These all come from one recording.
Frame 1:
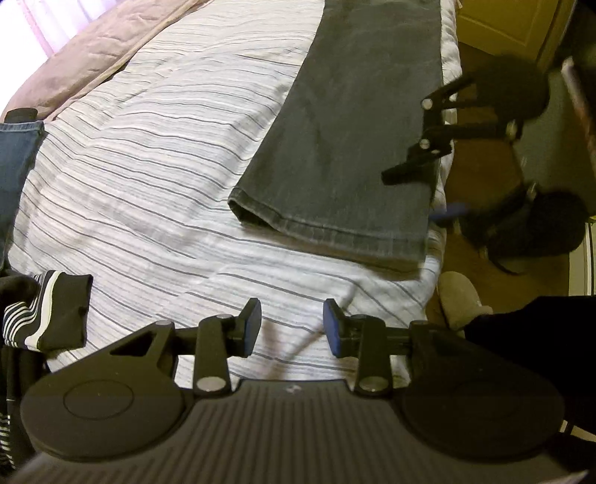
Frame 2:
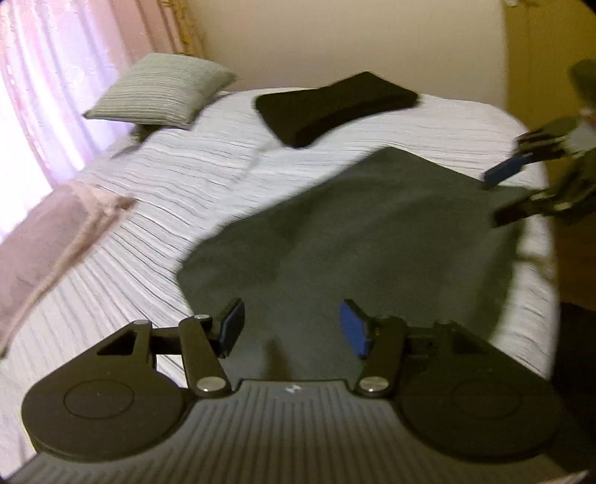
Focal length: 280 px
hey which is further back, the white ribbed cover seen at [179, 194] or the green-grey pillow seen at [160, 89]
The green-grey pillow.
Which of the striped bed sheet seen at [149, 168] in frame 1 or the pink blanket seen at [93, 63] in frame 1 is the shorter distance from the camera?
The striped bed sheet.
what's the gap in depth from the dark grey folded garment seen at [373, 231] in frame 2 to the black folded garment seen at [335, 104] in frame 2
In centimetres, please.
27.8 cm.
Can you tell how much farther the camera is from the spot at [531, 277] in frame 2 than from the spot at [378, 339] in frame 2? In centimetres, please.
9.8 cm.
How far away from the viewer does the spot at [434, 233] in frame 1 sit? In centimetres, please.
20.7 cm.
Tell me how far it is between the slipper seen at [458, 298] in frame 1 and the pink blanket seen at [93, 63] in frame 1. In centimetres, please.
103.8 cm.
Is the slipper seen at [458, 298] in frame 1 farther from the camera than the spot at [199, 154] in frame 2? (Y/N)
Y.
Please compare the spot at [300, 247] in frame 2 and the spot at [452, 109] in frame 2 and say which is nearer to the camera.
The spot at [300, 247] in frame 2.
